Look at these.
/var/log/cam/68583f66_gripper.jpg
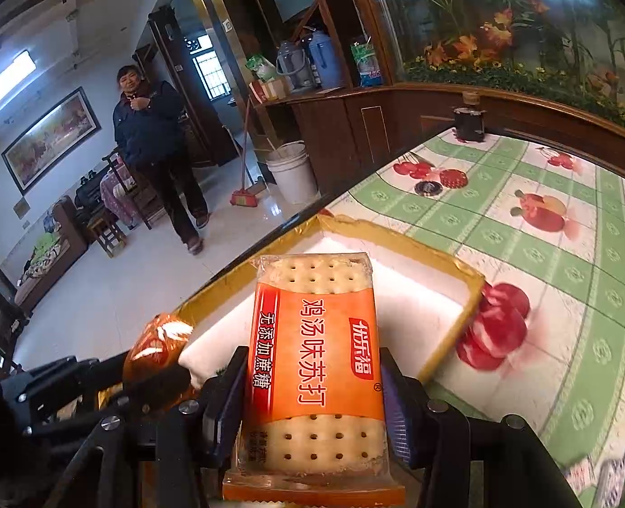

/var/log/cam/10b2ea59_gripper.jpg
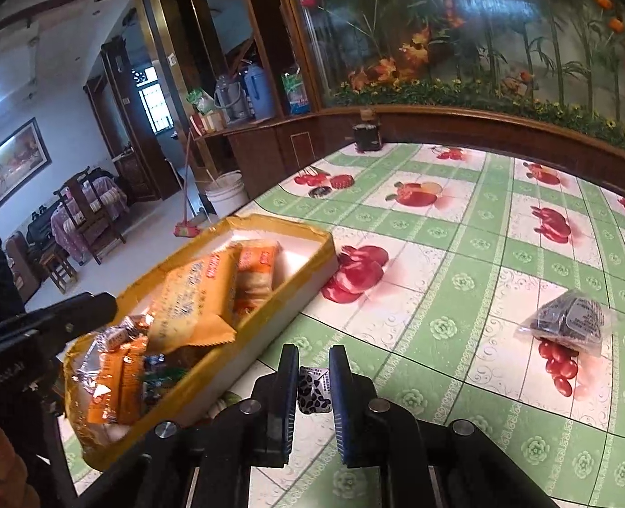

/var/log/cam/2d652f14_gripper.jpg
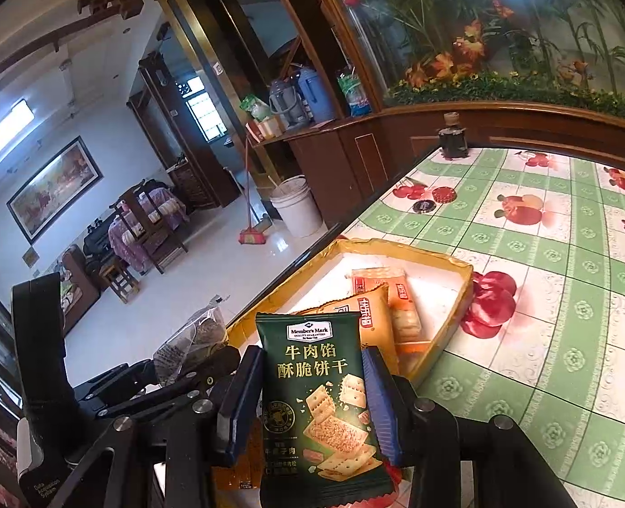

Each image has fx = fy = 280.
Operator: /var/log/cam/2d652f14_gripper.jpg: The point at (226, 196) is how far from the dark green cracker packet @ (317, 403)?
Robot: 152.2 inches
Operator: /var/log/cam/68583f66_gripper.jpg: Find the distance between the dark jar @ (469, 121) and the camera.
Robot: 15.9 inches
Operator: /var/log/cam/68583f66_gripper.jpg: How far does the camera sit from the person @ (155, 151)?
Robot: 62.6 inches
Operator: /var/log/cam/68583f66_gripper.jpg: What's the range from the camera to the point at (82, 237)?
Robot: 124.3 inches
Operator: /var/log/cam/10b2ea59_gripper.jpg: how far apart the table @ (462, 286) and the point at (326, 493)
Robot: 7.9 inches
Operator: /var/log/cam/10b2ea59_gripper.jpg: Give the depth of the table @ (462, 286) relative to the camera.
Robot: 8.9 inches
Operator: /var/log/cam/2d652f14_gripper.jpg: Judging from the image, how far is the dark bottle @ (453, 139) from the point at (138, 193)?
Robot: 121.5 inches
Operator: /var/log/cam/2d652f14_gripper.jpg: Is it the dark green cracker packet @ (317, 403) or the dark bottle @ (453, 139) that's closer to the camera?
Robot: the dark green cracker packet
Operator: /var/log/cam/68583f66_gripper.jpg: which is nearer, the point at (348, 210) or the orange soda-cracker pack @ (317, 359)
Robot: the orange soda-cracker pack @ (317, 359)
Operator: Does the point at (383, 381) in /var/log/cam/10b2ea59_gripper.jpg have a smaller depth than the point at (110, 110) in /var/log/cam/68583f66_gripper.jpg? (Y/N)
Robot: Y
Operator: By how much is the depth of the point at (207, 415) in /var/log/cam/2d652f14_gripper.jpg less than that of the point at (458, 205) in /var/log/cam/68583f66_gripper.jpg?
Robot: 8.8 inches
